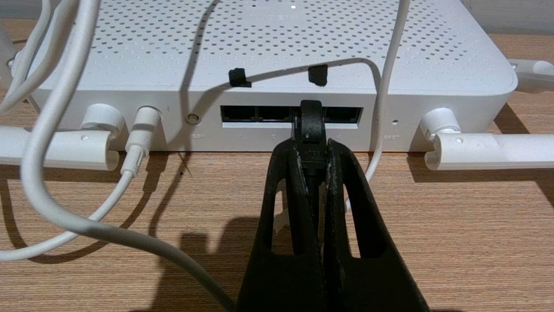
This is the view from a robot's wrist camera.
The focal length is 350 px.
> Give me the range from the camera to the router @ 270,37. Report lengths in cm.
16.3 centimetres.
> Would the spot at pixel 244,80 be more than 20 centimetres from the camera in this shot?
No.
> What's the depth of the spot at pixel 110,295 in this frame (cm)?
11.6 centimetres.
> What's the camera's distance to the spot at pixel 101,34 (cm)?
16.1 centimetres.
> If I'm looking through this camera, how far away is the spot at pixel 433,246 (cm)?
13.3 centimetres.
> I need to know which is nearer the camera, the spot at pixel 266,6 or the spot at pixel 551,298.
The spot at pixel 551,298.
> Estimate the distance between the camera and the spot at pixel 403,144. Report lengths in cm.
16.1 centimetres.
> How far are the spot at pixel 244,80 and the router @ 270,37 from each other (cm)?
3.5 centimetres.
